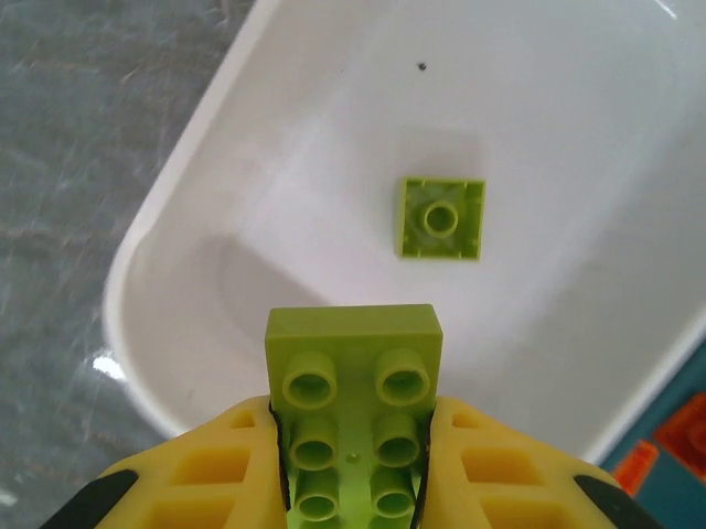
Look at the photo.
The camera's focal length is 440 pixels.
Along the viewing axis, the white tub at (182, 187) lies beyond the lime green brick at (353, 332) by 4.8 cm.
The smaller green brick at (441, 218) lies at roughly 16.9 cm from the camera.
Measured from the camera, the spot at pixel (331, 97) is 18.1 cm away.
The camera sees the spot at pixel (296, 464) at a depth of 8.3 cm.
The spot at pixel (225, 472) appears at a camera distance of 7.1 cm.
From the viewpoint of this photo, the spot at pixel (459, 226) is 16.9 cm away.
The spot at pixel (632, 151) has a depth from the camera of 18.4 cm.
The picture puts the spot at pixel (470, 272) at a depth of 19.2 cm.
